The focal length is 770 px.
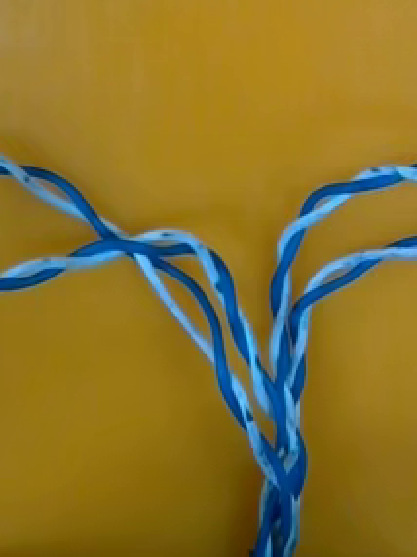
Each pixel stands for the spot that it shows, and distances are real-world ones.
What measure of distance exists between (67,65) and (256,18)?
24 mm

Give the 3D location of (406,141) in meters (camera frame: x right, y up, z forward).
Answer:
(0.025, 0.017, 0.096)

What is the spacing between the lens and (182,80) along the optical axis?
9.4 cm

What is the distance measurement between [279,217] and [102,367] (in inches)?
1.23

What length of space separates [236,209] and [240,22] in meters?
0.023

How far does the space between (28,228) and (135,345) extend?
2.1cm

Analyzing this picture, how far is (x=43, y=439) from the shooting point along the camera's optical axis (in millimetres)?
108

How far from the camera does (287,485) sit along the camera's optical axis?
110 millimetres

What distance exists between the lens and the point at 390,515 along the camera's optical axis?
11.2 cm

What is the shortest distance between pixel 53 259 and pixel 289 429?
0.040 meters

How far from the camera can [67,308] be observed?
0.336 ft

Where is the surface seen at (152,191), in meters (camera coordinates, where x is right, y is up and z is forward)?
(-0.007, 0.011, 0.098)

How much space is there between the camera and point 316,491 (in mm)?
111

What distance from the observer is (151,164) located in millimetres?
97

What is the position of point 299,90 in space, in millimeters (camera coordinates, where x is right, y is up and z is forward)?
(11, 23, 94)

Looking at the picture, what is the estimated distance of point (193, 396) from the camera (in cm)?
10.6

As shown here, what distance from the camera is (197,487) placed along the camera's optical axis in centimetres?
11.0
